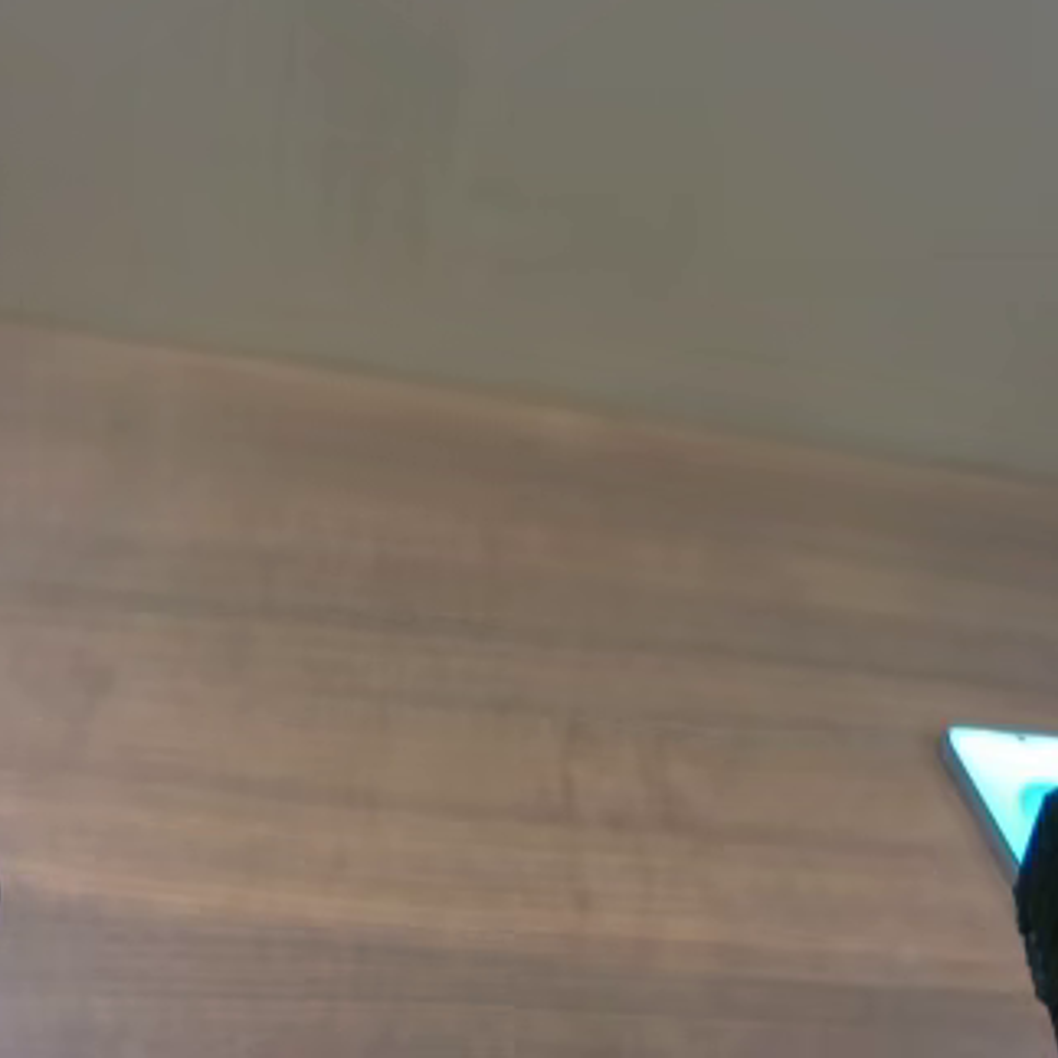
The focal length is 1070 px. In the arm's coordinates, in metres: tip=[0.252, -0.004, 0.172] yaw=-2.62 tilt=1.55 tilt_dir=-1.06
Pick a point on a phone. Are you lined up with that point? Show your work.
Phone: at (1013, 764)
Where the gripper would land, going straight down: below the image
Error right in the image ~ 0.236 m
Error up in the image ~ 0.247 m
Image right, in the arm's axes = (cos(yaw), sin(yaw)) = (cos(-2.62), sin(-2.62)) = (-0.867, -0.498)
Image up, in the arm's axes = (-sin(yaw), cos(yaw)) = (0.498, -0.867)
Move = error right * image right + error up * image up = 0.236 * (-0.867, -0.498) + 0.247 * (0.498, -0.867) = (-0.082, -0.332) m
New position = tip + move = (0.252, -0.004) + (-0.082, -0.332) = (0.170, -0.336) m
Length of the move = sqrt((-0.082)**2 + (-0.332)**2) = 0.342 m
Lined up (within 0.02 m)? 0.342 >= 0.02, so no
